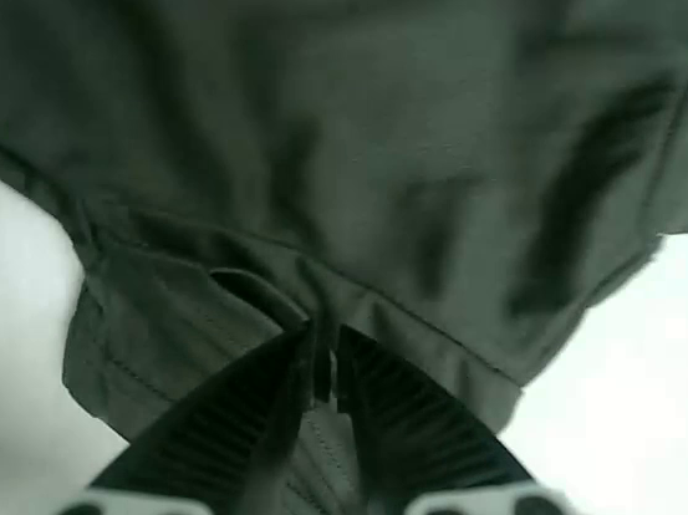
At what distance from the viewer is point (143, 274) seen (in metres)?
0.17

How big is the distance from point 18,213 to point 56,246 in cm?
1.4

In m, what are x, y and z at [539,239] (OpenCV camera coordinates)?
(0.060, -0.006, 0.170)

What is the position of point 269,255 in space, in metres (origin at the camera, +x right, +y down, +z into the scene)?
(-0.022, -0.001, 0.169)

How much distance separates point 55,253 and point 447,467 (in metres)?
0.13

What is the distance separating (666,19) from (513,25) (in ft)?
0.15

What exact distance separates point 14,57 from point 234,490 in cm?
13.8

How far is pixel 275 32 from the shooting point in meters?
0.16

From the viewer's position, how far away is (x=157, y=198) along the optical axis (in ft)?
0.54

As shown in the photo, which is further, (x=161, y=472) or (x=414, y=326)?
(x=414, y=326)

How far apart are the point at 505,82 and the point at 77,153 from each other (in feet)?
0.41

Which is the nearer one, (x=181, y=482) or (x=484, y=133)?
(x=181, y=482)

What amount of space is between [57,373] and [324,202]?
0.10 m

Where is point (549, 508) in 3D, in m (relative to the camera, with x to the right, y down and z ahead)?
(0.027, 0.033, 0.074)

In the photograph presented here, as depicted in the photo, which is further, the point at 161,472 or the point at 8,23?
the point at 8,23

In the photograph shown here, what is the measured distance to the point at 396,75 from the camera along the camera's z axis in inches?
6.45

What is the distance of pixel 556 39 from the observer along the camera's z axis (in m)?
0.16

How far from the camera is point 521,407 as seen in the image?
183 mm

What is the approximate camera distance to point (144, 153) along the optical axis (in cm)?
16.4

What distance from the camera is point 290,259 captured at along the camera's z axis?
0.17 m

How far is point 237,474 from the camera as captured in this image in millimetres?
85
